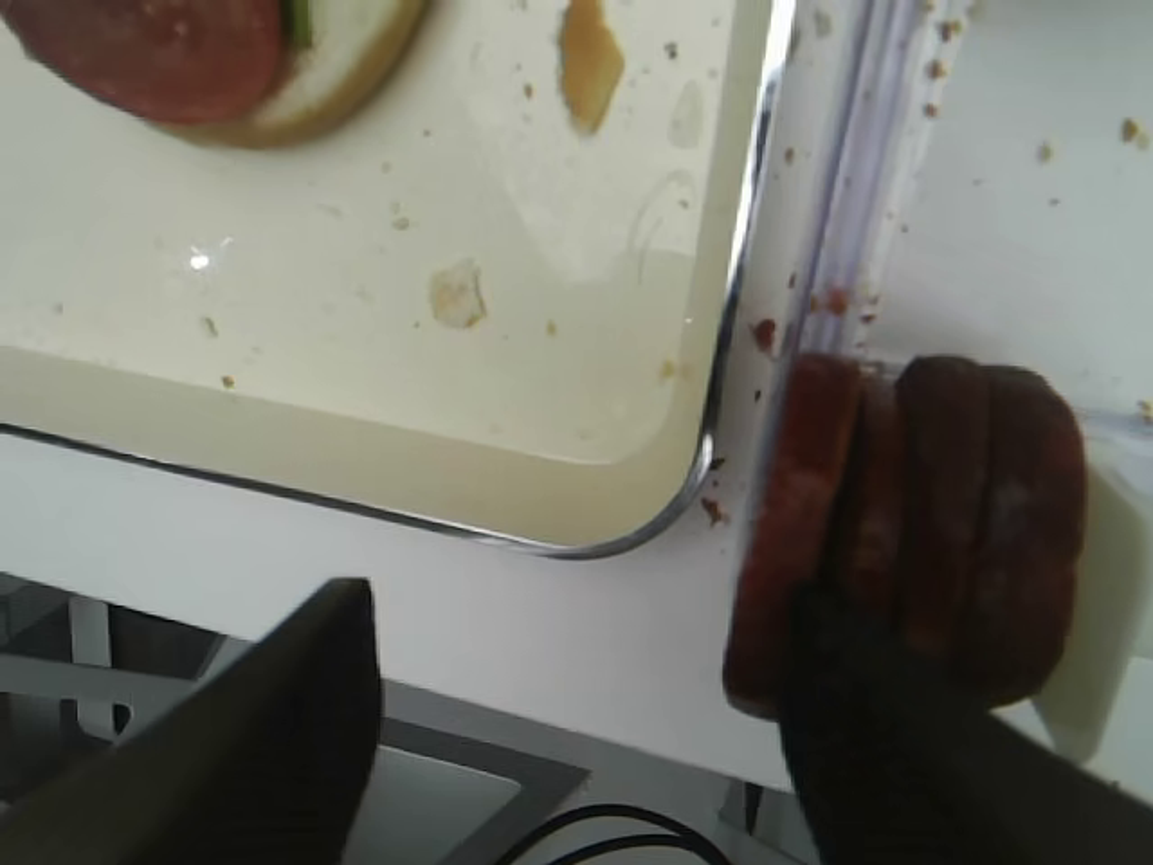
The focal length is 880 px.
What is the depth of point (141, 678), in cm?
45.7
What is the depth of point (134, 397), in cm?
20.5
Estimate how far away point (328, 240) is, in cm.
19.0
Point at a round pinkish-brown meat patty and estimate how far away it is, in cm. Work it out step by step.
Position in the image: (170, 62)
Endpoints: (40, 62), (281, 62)
Span in the image = 281 - 40 = 241 px
True span ≈ 4.4 cm
Depth = focal length * true span / span in the image = 880 * 4.4 / 241 = 16.1 cm
